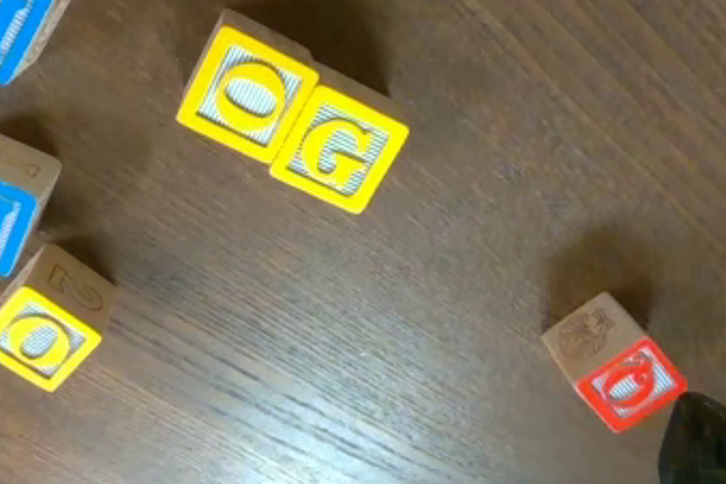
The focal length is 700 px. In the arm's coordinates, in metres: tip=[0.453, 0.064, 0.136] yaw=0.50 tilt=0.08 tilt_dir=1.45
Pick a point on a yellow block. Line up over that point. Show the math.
Yellow block: pixel (249, 86)
Spot straight below the gripper: (256, 168)
Offset right in the image ~ -0.002 m
Offset up in the image ~ 0.024 m
Image right, in the arm's axes = (cos(yaw), sin(yaw)) = (cos(0.50), sin(0.50)) = (0.878, 0.479)
Image up, in the arm's axes = (-sin(yaw), cos(yaw)) = (-0.479, 0.878)
Move = offset right * image right + offset up * image up = -0.002 * (0.878, 0.479) + 0.024 * (-0.479, 0.878) = (-0.013, 0.020) m
Target = tip + move = (0.453, 0.064) + (-0.013, 0.020) = (0.440, 0.084) m
Length of the move = sqrt((-0.013)**2 + 0.020**2) = 0.024 m
Lined up to begin with (within 0.02 m)? 0.024 >= 0.02, so no
